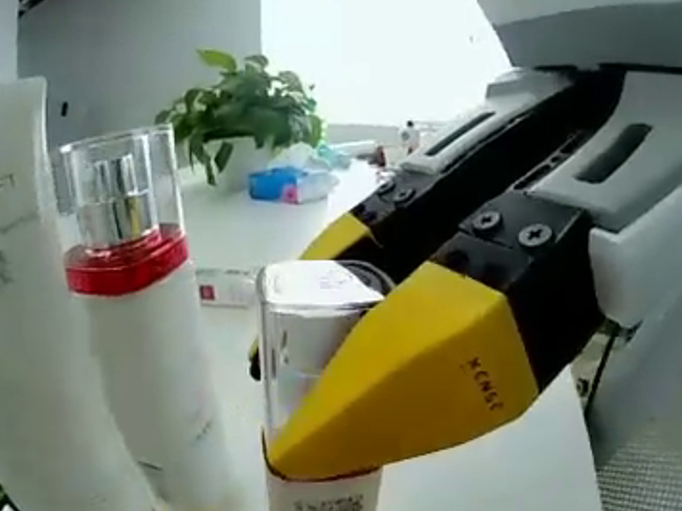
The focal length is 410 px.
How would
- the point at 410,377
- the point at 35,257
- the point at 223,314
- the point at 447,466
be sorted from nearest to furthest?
the point at 410,377 → the point at 35,257 → the point at 447,466 → the point at 223,314

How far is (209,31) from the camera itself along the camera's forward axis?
2.328m

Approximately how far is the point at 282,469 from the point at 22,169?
9.4cm

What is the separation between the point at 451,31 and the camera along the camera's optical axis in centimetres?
206.0

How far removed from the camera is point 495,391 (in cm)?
6.0

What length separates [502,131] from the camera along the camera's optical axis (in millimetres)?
100

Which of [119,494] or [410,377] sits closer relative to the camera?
[410,377]

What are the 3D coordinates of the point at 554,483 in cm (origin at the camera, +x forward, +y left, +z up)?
(17.1, -11.8, -11.5)

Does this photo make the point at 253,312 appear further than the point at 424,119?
No

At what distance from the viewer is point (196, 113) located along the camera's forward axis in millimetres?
861

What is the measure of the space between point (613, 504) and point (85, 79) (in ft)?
11.998

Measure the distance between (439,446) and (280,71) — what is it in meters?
1.094

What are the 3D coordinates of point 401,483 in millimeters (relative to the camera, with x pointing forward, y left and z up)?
(178, -32, -112)

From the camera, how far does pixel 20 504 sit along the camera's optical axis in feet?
0.243

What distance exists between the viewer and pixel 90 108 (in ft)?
8.758

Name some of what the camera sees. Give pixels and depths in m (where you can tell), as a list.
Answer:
- potted plant (246,108): 0.853 m
- clear cap (317,328)
- red band (127,266)

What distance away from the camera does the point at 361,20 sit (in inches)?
85.06

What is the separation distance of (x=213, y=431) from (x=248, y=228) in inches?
18.90
